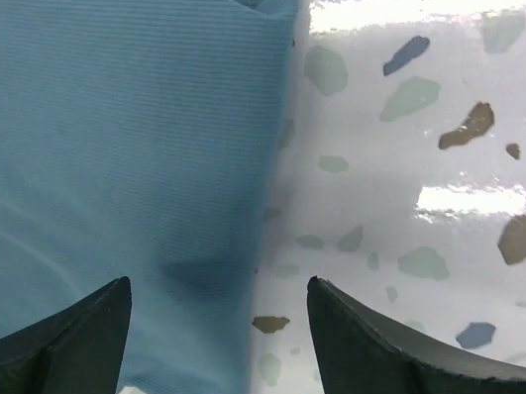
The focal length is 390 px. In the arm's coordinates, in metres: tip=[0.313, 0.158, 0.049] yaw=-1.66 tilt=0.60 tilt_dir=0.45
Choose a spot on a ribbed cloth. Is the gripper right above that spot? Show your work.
Ribbed cloth: pixel (93, 135)
Spot straight below the gripper: (232, 269)
Gap right in the image ≈ -0.057 m
Gap up in the image ≈ 0.053 m
Image right, in the arm's axes = (cos(yaw), sin(yaw)) = (cos(-1.66), sin(-1.66)) = (-0.089, -0.996)
Image up, in the arm's axes = (-sin(yaw), cos(yaw)) = (0.996, -0.089)
Move = gap right × image right + gap up × image up = -0.057 × (-0.089, -0.996) + 0.053 × (0.996, -0.089) = (0.058, 0.052) m
New position = tip + move = (0.313, 0.158) + (0.058, 0.052) = (0.371, 0.210) m
Length of the move = √(0.058² + 0.052²) = 0.078 m
Lined up (within 0.02 m)? 0.078 ≥ 0.02, so no
